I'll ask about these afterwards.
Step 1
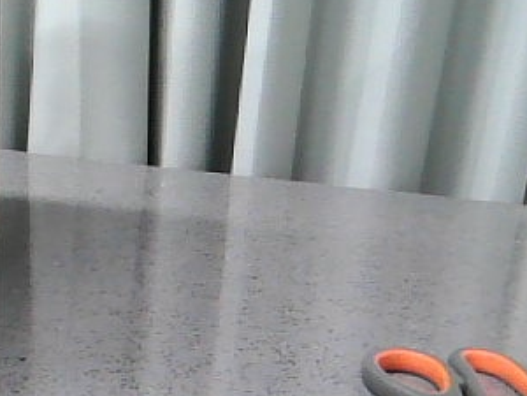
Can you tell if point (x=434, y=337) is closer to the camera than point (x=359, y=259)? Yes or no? yes
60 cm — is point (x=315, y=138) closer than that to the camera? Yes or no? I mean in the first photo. no
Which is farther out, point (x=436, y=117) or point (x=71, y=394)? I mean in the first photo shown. It's point (x=436, y=117).
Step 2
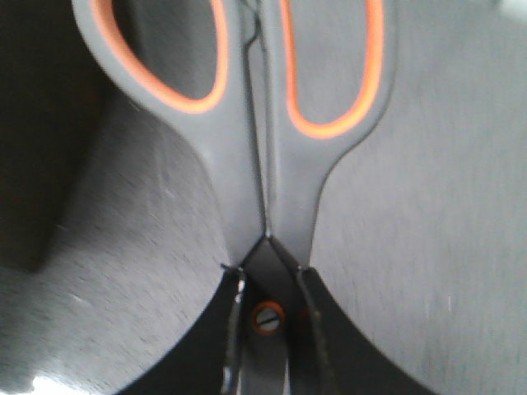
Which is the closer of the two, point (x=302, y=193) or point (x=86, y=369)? Point (x=302, y=193), I think.
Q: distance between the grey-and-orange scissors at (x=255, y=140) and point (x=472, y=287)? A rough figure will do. Around 36 cm, point to point.
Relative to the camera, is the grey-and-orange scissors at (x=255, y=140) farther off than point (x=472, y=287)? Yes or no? no
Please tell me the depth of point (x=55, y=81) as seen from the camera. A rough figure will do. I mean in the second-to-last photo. Depth: 73 cm.
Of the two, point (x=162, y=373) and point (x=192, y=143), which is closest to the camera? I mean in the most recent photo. The nearer one is point (x=162, y=373).
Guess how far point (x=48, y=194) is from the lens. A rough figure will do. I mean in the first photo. Close to 64 cm.
